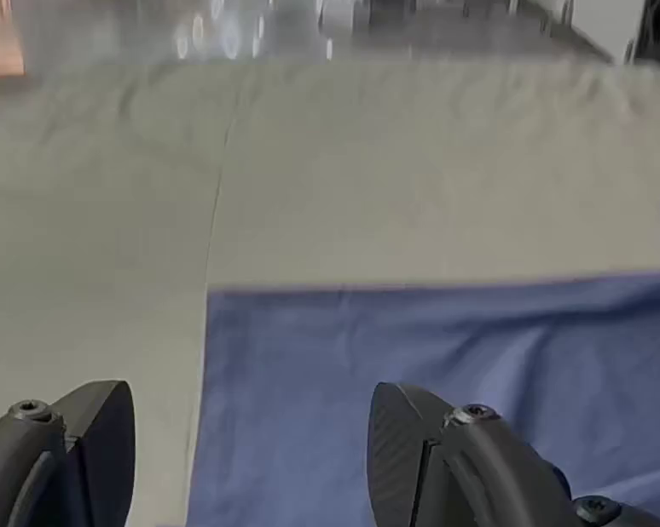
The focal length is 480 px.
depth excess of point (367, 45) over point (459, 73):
175.4 cm
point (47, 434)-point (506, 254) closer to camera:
point (47, 434)
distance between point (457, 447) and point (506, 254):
38.2 cm
